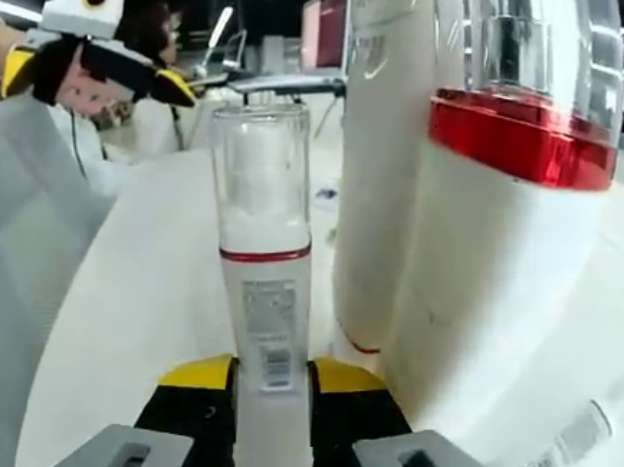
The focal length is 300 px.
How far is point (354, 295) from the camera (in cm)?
10.3
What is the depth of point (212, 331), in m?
0.166
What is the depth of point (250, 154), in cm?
7.4
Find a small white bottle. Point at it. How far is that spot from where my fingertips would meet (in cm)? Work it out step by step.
Where the fingertips would meet: at (301, 341), depth ≈ 12.8 cm
Small white bottle: at (259, 141), depth ≈ 7.2 cm
Forward = object depth - fingertip depth = 7.2 - 12.8 = -5.6 cm
Right of the fingertips ≈ -1.5 cm
Down from the fingertips ≈ -7.4 cm
Distance = sqrt(forward^2 + right^2 + down^2) = sqrt((-5.6)^2 + (-1.5)^2 + (-7.4)^2) = 9.4 cm
